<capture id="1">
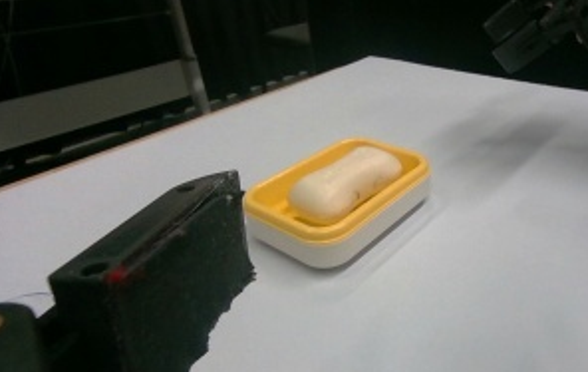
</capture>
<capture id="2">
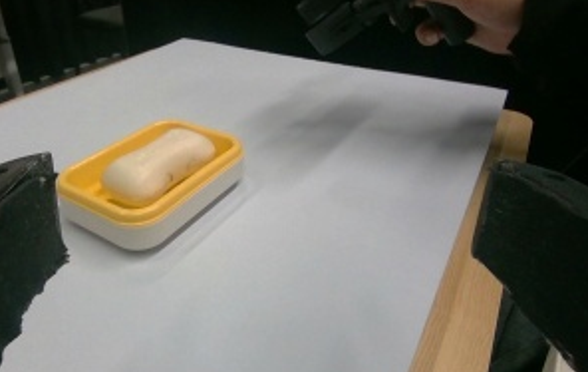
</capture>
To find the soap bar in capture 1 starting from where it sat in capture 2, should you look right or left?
Right.
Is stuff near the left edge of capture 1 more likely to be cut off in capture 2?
Yes.
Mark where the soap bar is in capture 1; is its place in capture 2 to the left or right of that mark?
Left.
